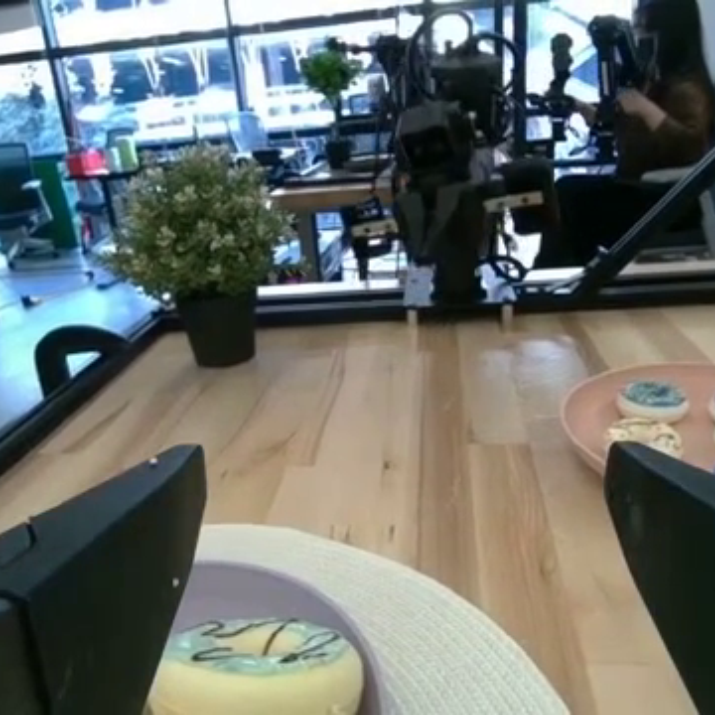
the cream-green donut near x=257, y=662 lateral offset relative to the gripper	1.8 inches to the left
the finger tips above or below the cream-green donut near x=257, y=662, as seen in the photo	above
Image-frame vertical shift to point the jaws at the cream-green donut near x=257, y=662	down
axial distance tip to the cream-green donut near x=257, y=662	3.3 inches
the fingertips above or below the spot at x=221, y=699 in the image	above
